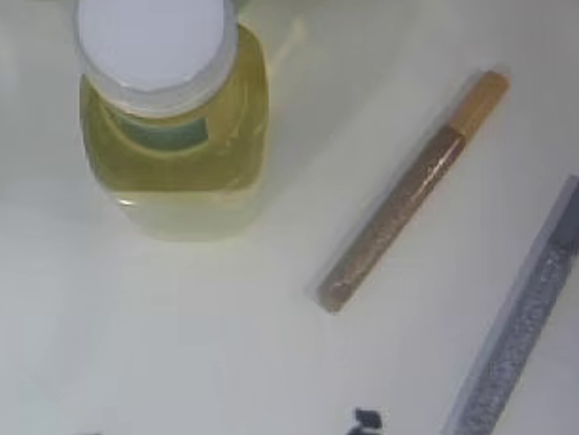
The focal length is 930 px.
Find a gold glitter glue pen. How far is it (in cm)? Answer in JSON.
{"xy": [441, 152], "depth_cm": 41.6}
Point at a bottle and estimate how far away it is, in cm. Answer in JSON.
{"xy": [173, 67], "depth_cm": 22.6}
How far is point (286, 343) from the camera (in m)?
0.417
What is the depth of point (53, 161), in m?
0.430
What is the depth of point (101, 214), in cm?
42.7
